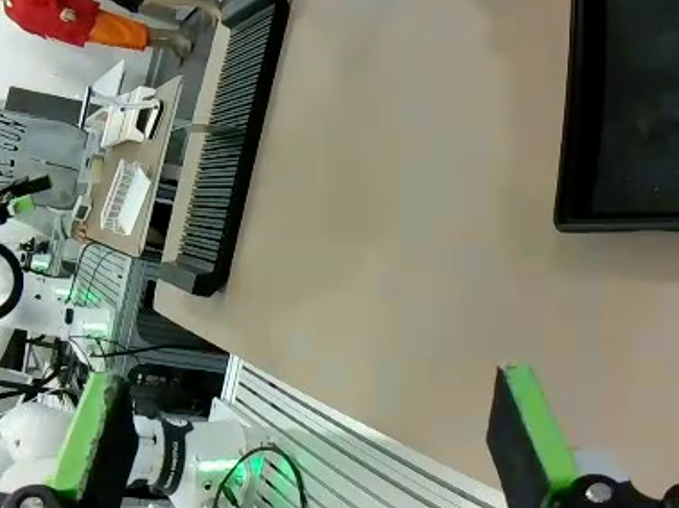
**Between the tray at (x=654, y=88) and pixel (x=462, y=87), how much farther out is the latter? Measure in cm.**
18.6 cm.

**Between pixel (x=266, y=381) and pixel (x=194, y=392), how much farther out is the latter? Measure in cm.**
153.8 cm.

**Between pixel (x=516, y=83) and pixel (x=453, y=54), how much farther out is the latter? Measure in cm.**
7.6 cm.

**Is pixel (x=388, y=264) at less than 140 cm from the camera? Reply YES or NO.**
YES.

